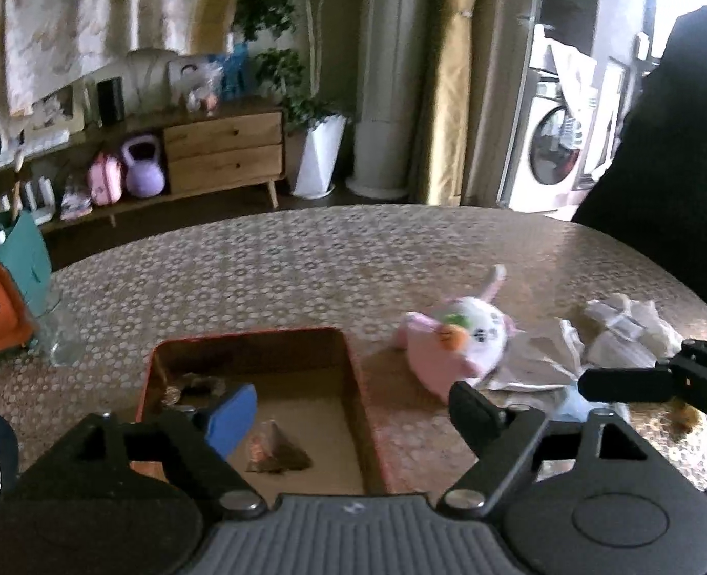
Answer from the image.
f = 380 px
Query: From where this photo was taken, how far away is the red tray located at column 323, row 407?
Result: About 34.9 cm.
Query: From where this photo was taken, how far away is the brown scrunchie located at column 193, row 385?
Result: About 33.5 cm.
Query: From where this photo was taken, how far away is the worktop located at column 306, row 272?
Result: About 52.9 cm.
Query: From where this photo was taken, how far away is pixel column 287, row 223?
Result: About 63.5 cm.
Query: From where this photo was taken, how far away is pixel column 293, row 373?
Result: About 37.7 cm.
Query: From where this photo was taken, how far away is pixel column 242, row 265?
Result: About 53.1 cm.
